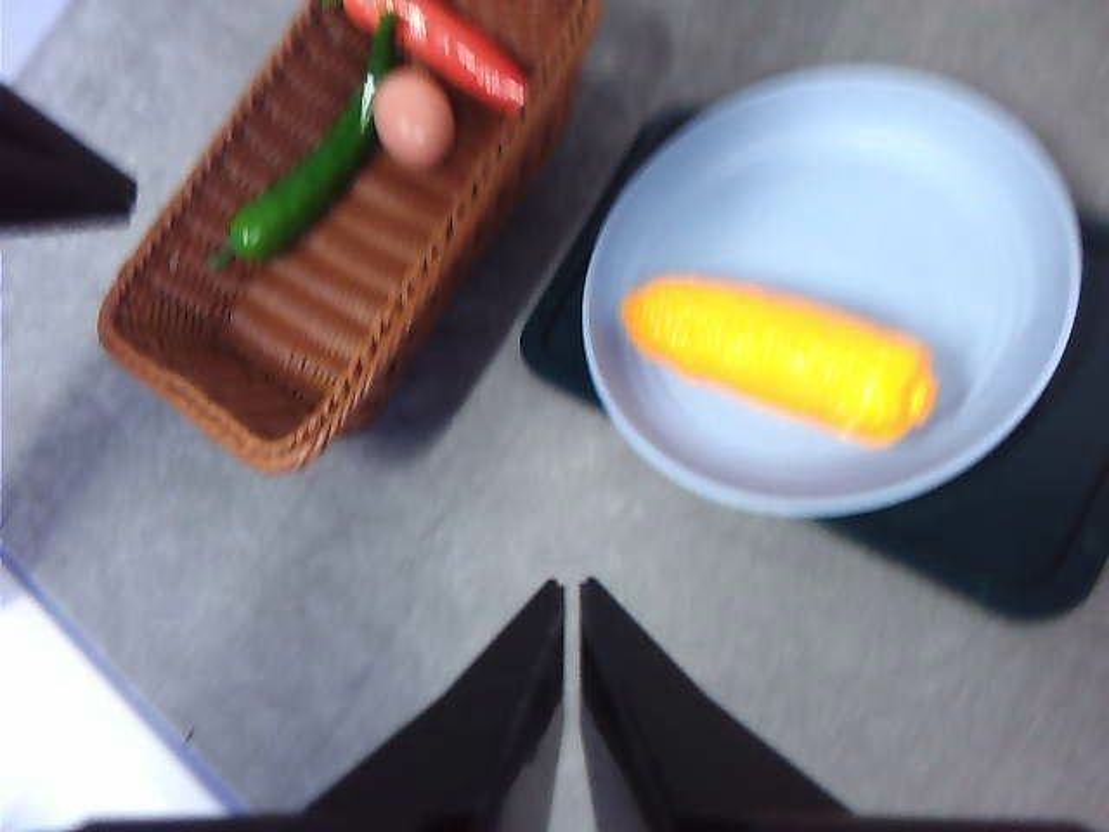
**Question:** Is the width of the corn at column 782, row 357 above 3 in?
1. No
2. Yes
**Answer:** 1

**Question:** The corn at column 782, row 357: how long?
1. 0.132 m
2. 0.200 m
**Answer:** 1

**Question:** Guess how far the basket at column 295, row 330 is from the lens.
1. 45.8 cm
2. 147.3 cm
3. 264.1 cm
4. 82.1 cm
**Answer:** 1

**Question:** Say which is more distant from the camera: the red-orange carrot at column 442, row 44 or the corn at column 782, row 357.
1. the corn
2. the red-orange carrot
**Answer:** 2

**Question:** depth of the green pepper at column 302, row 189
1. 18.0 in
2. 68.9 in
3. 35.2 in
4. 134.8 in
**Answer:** 1

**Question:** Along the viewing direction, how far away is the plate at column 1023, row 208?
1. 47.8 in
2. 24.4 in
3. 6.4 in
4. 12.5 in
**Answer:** 4

